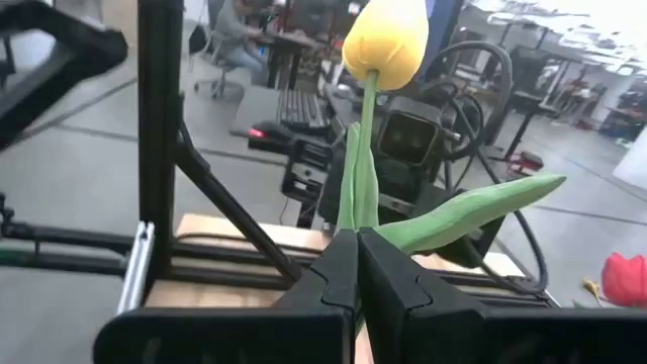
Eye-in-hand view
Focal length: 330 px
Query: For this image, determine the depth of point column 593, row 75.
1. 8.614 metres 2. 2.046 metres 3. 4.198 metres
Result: 3. 4.198 metres
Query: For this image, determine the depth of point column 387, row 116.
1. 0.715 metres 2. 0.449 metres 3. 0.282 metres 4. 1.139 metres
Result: 3. 0.282 metres
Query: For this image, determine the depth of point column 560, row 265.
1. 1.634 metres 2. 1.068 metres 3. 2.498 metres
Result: 3. 2.498 metres
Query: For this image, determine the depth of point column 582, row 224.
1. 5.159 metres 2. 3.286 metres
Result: 2. 3.286 metres
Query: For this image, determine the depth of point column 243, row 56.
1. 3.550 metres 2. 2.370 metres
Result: 1. 3.550 metres
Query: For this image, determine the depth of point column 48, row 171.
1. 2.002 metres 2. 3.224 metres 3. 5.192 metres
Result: 1. 2.002 metres
